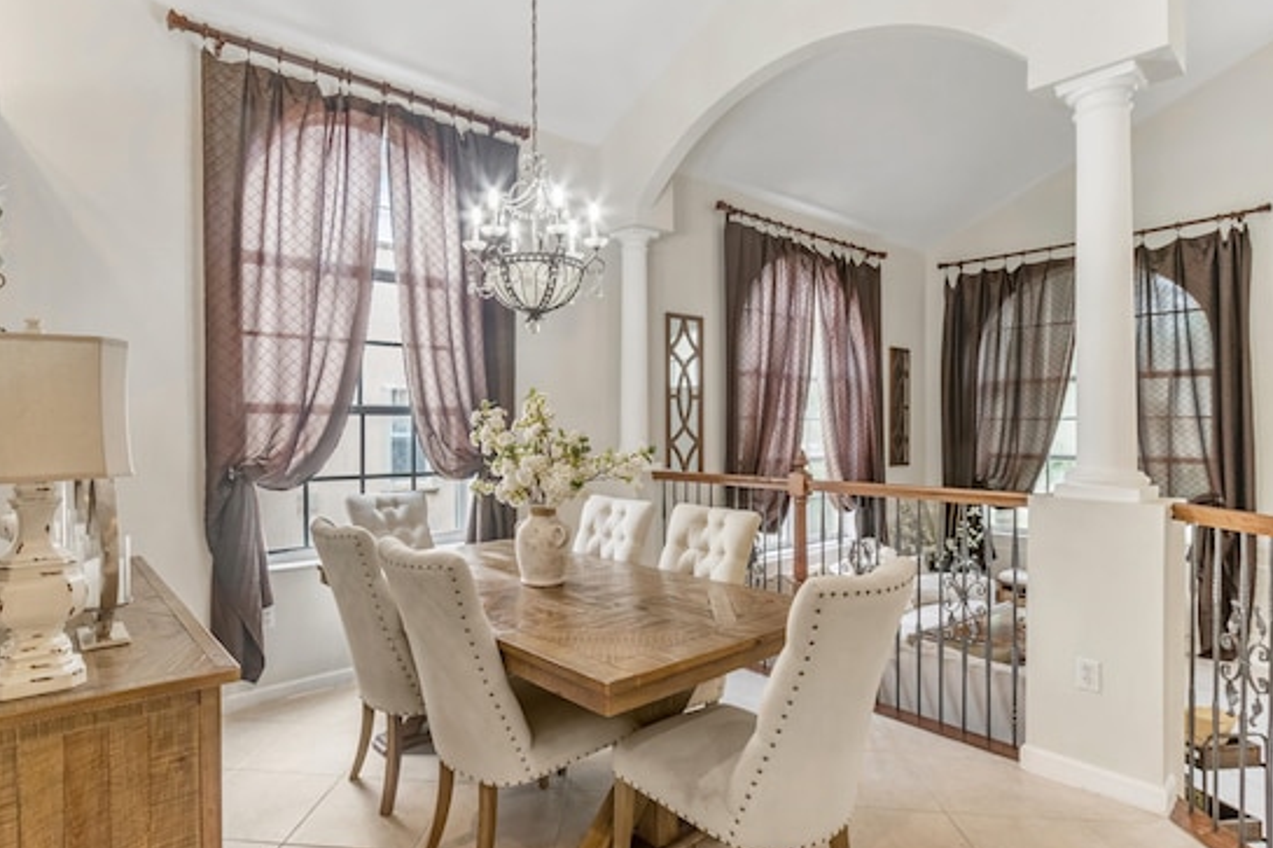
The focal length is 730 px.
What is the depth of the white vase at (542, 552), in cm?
261.5
